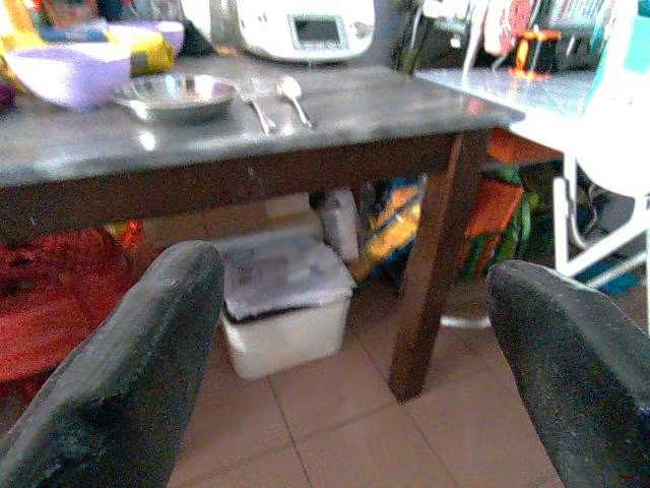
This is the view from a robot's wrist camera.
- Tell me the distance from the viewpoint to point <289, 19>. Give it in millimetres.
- Its depth is about 824 millimetres.
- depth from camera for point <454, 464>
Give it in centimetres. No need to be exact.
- About 89 centimetres.
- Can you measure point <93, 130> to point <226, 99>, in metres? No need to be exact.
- I'd say 0.16 metres.
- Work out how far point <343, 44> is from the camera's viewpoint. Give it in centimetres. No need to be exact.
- 85 centimetres from the camera.
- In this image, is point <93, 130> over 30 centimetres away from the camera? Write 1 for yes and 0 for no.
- 1
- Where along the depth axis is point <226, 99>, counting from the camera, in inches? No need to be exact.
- The camera is 20 inches from point <226, 99>.
